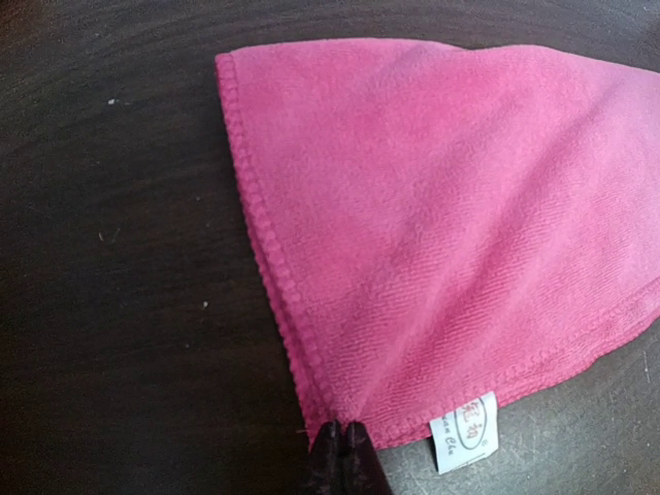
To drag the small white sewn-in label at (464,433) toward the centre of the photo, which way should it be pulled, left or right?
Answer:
left
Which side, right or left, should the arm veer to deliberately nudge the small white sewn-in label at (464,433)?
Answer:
right
